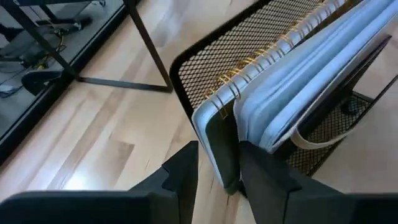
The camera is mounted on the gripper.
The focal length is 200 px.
### Tell which is farther away: the point at x=96, y=185 or the point at x=278, y=199.
point at x=96, y=185

### Need depth of the point at x=18, y=32 from the camera. I need it in millimeters. Number only.
2458

### How long would a straight line from the point at x=37, y=106 to the point at x=14, y=37 be, in millimeters? Number only.
3004

